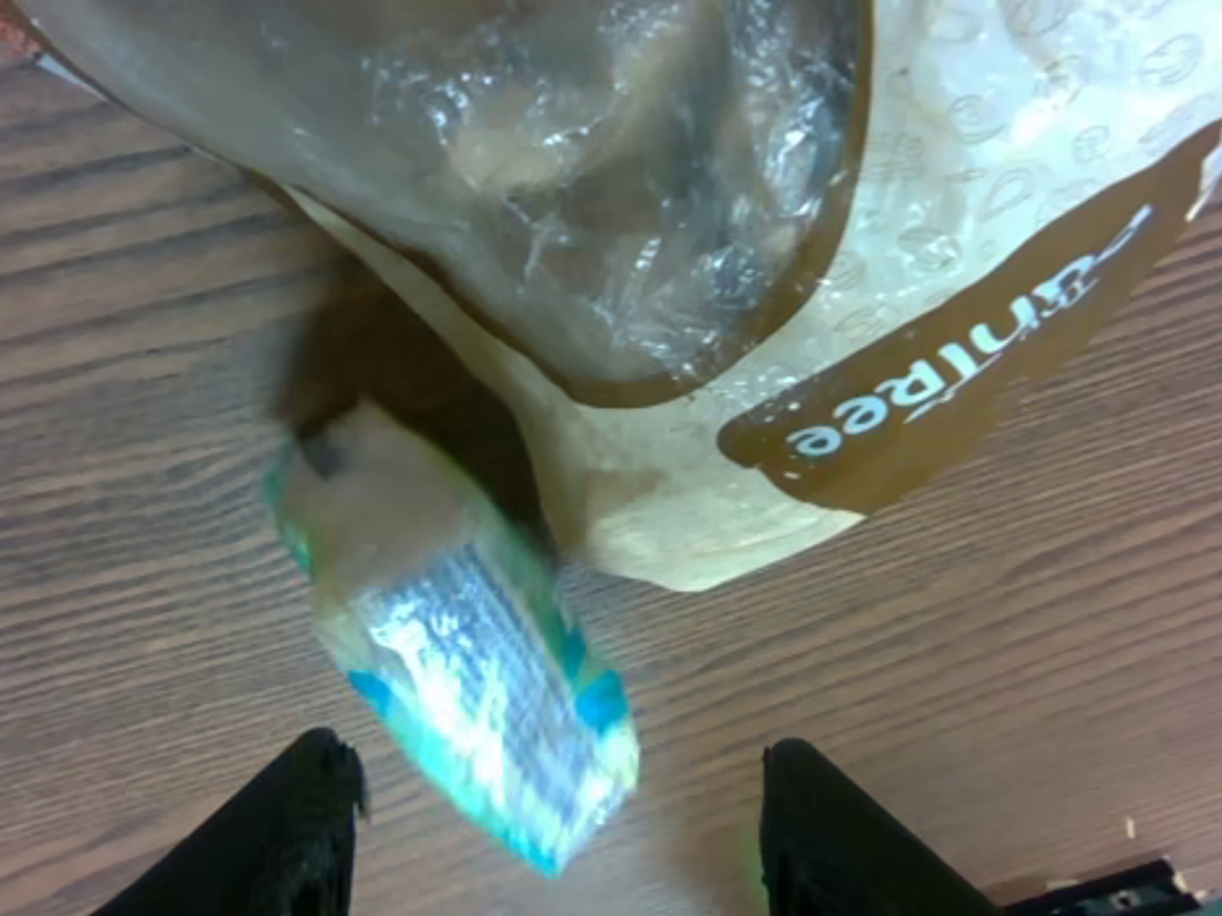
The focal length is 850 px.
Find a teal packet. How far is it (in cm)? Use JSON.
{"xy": [448, 632], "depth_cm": 12.0}
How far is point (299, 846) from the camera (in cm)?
6.9
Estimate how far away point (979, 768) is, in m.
0.26
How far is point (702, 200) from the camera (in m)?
0.10
